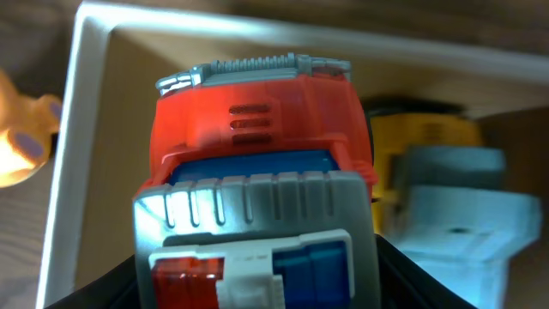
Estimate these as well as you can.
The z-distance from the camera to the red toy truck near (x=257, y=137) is 69 mm.
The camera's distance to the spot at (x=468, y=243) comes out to 107 mm.
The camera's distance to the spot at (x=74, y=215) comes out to 100 mm.
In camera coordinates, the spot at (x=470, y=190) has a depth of 102 mm.
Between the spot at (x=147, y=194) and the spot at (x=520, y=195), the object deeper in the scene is the spot at (x=520, y=195).
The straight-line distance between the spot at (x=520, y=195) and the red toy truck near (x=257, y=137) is 100 mm.
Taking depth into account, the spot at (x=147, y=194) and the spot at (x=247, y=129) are 27 mm apart.
